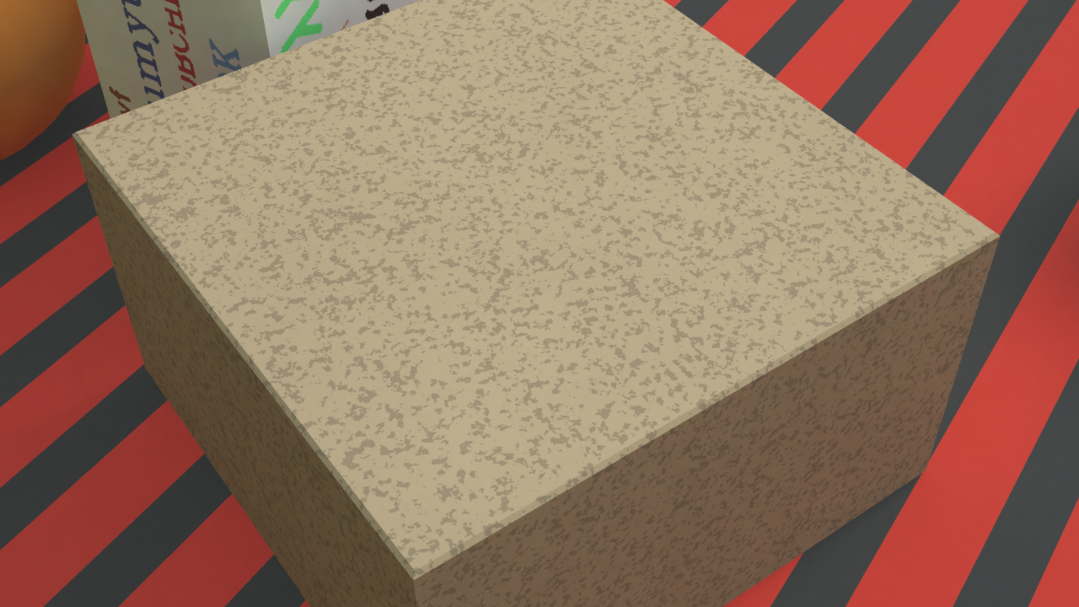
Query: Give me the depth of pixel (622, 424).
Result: Its depth is about 0.218 metres.
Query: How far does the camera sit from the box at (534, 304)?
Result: Its depth is about 0.238 metres.
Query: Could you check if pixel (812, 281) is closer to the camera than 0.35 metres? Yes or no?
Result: Yes
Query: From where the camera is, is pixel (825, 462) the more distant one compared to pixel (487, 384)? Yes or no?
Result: Yes
